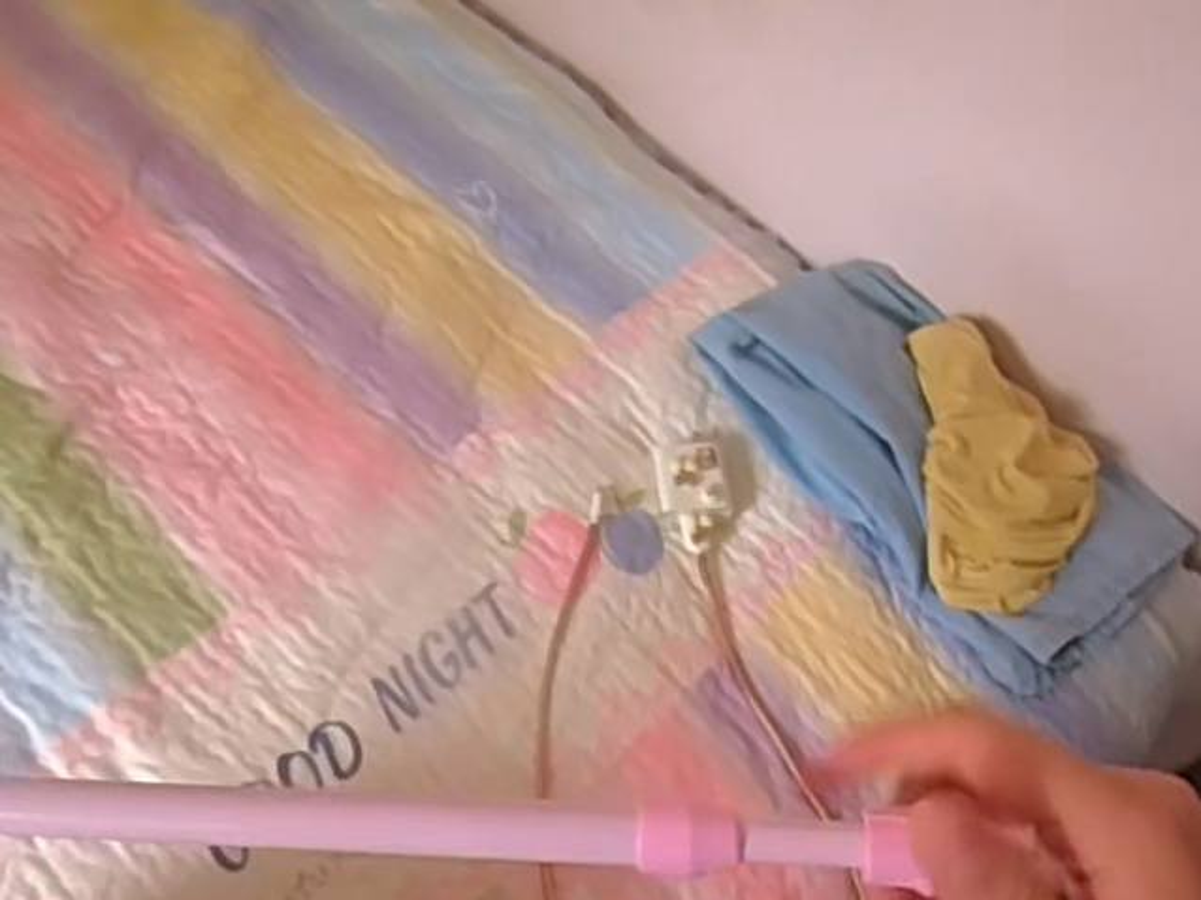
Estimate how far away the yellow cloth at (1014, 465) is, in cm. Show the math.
Endpoints: (975, 323), (1001, 615)
Real span ≈ 23.1 cm
Span in the image = √((1001 − 975)² + (615 − 323)²) = 293 px
Focal length ≈ 1230 px
Depth = focal length × real span ÷ span in the image = 1230 × 23.1 ÷ 293 = 97.0 cm
